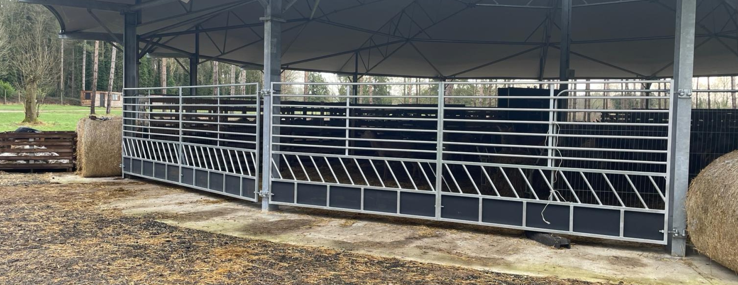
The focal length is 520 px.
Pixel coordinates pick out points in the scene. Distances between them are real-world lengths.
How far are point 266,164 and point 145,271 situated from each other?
3.06 metres

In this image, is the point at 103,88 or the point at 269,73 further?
the point at 103,88

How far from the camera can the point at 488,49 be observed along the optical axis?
58.1 feet

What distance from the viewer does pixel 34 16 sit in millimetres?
40535

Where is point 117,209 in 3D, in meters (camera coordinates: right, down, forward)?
(-3.75, 1.00, 7.77)

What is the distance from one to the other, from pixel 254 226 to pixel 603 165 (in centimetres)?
468

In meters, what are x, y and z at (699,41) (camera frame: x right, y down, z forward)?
(9.36, -2.87, 15.02)

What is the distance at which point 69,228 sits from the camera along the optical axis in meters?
6.50

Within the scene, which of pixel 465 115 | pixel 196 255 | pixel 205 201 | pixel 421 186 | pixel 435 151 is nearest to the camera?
pixel 196 255

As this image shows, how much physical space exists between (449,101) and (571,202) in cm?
2143

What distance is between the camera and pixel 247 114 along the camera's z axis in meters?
7.86

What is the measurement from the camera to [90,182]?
1038cm

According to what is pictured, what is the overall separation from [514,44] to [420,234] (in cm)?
1205

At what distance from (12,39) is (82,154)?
36.6m

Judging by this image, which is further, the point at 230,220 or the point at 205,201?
the point at 205,201

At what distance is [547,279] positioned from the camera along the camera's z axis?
15.6ft

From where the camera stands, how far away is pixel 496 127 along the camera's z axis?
10.1 meters

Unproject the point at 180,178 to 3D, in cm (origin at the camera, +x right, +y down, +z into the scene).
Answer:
(-341, 65, 943)

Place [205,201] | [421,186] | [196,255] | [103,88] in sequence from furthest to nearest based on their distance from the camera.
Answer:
[103,88], [421,186], [205,201], [196,255]

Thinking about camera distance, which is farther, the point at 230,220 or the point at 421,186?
the point at 421,186

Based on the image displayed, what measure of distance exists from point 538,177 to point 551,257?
2658mm

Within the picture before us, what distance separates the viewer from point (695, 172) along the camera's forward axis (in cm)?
685

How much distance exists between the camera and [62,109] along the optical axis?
126 feet
